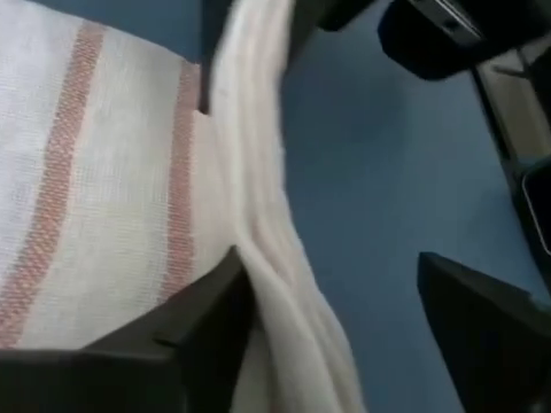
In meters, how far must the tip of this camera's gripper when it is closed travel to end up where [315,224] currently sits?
0.019

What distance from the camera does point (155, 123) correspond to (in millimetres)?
116

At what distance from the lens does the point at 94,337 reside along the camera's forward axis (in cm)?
8.8

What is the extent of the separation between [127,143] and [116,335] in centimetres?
6.3

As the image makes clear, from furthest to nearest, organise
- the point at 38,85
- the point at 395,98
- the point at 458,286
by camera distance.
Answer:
the point at 395,98 → the point at 38,85 → the point at 458,286

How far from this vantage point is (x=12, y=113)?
0.340 feet

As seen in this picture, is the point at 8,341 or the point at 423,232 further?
the point at 423,232

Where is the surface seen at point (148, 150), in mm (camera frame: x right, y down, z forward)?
(-37, -16, 111)

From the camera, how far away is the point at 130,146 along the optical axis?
0.110m

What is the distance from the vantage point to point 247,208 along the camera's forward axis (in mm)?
95

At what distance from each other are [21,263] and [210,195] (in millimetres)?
48

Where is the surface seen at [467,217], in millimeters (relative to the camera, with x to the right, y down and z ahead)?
(78, 4, 146)

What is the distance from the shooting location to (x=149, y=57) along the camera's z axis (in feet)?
0.409

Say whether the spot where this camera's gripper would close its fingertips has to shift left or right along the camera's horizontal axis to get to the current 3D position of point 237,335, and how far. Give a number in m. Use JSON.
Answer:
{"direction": "left", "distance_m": 0.026}

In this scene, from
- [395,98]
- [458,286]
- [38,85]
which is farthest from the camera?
[395,98]

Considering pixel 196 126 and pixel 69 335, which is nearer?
pixel 69 335

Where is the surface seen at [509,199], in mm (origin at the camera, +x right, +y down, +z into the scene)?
(105, -3, 160)

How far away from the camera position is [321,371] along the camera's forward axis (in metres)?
0.089

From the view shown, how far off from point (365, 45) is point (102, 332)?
158 millimetres

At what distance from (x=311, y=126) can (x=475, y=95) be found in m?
0.106

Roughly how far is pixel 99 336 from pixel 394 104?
0.140 metres

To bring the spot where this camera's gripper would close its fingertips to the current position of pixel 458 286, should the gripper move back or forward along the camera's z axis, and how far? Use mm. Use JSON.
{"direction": "back", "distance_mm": 29}

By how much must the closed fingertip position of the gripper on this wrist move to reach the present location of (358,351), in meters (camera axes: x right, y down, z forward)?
(0.007, 0.022, -0.003)

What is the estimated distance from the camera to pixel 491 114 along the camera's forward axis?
183 mm

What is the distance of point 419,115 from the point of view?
0.163 metres

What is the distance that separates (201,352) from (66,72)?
0.093m

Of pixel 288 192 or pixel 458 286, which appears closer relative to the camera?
pixel 458 286
